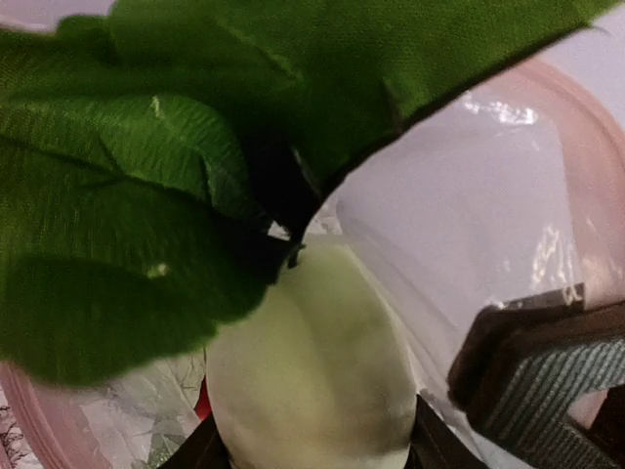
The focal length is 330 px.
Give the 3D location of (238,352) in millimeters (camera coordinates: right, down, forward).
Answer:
(-18, 25, 69)

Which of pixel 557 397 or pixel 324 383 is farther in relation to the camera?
pixel 324 383

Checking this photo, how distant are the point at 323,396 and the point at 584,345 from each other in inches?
1.93

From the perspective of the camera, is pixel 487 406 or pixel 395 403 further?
pixel 395 403

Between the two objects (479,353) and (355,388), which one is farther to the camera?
(355,388)

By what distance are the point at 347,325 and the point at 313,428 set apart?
0.023 metres

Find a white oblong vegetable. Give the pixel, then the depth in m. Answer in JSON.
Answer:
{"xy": [308, 381], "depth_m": 0.063}

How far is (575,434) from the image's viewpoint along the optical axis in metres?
0.034

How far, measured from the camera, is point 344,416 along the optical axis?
6.2 centimetres

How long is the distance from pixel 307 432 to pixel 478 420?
0.038 metres

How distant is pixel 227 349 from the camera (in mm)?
70

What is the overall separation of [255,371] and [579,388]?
0.060m

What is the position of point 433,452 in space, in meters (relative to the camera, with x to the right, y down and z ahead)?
(0.026, 0.048, 0.062)

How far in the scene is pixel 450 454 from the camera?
2.30 inches

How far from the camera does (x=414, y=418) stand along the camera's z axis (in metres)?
0.075

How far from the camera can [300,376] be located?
0.209ft

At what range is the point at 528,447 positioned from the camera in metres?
0.035

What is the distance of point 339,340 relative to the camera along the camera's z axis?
6.7 cm
